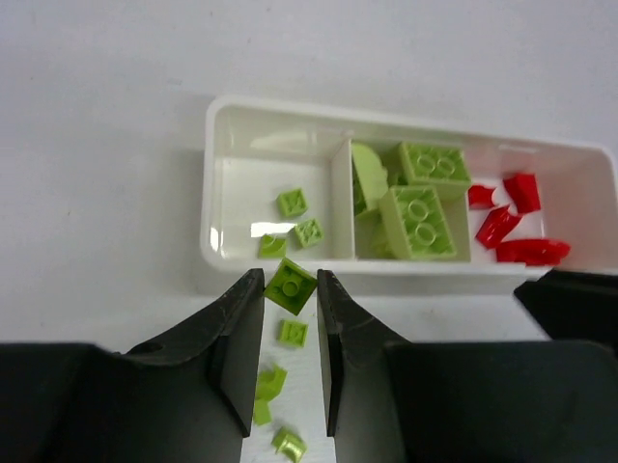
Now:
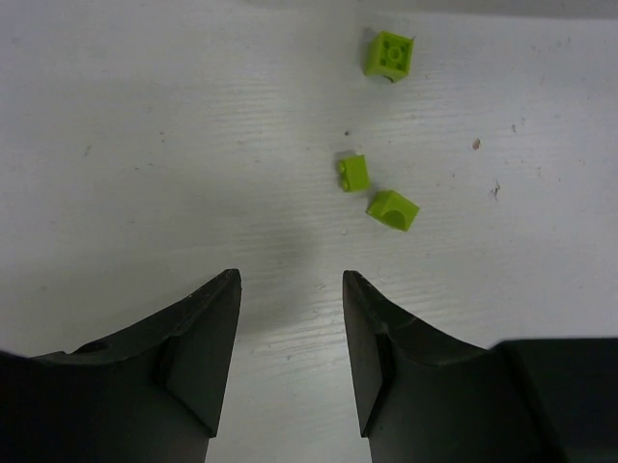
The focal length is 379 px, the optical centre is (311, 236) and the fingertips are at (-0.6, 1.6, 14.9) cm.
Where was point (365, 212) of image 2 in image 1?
[271, 443]
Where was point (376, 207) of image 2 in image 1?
[277, 440]
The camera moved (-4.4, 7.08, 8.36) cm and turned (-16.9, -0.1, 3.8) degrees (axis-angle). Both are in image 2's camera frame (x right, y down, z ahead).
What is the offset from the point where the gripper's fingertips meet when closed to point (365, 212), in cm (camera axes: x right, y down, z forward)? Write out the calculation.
Match in image 1: (271, 443)
Lens distortion: small
With the camera's turn undone = (271, 443) rotated by (16.9, 0.1, -3.8) degrees = (285, 317)
Parallax in y = 317 - 212 = 105 px
Pixels from centre = 317 - 236 = 81 px
Depth = (focal length * move down - pixels from centre * move ahead) / parallax = (379 * 7.08 - 81 * 8.36) / 105 = (2683.32 - 677.16) / 105 = 2006.16 / 105 = 19.1 cm
Right of the camera = (x - centre x) * depth / focal length = (365 - 311) * 19.1 / 379 = 2.7 cm
Down from the camera = (y - centre y) * depth / focal length = (212 - 236) * 19.1 / 379 = -1.2 cm
Offset = (right, down, depth) - fingertips = (2.7, -1.2, 19.1) - (-0.6, 1.6, 14.9) = (3.3, -2.8, 4.2) cm
If I closed now, would that point be between the fingertips? no
